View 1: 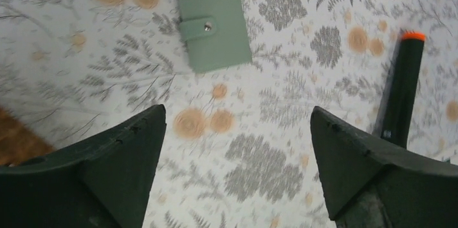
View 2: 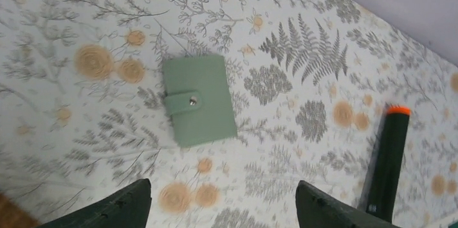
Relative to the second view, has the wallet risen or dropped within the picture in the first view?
Risen
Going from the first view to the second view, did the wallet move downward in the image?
Yes
